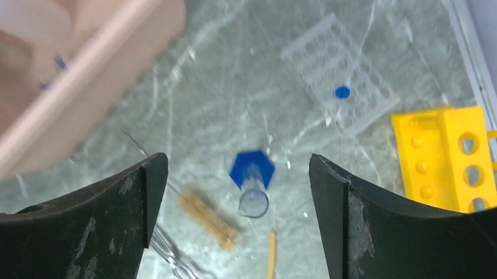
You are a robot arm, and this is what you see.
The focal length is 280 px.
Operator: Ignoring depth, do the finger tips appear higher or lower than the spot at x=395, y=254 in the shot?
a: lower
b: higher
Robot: b: higher
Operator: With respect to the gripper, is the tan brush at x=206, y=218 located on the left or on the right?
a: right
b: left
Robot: b: left
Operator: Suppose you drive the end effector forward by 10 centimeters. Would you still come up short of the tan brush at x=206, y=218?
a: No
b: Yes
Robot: a: No
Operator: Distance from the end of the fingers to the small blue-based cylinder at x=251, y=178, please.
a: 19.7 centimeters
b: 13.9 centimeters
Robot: a: 19.7 centimeters
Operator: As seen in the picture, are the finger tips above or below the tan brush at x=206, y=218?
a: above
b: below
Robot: a: above
